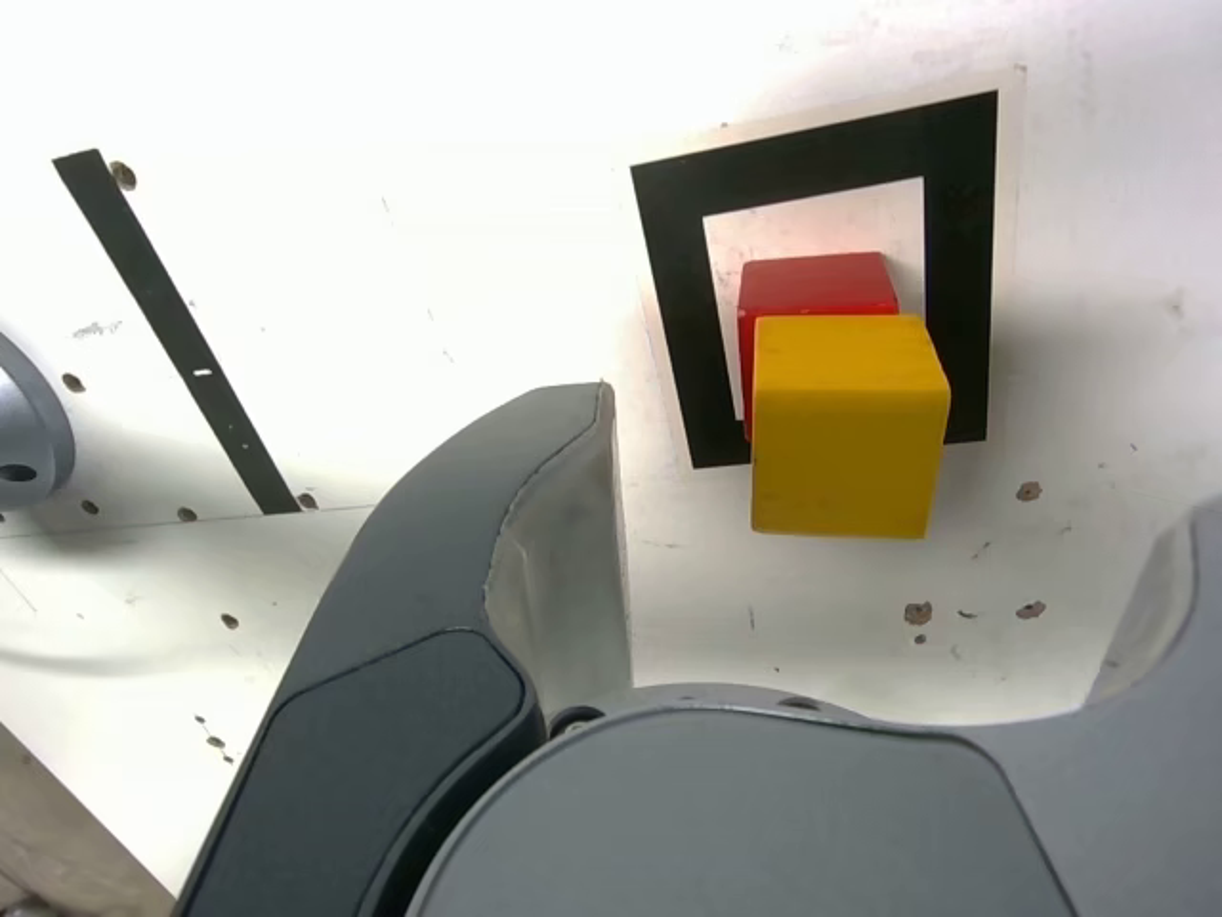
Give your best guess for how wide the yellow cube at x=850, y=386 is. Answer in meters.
approx. 0.039 meters
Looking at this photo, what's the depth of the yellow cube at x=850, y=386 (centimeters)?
approx. 15.7 centimeters
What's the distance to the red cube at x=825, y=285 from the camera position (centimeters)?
approx. 20.1 centimeters
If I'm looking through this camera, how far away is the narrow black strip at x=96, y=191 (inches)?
approx. 9.8 inches
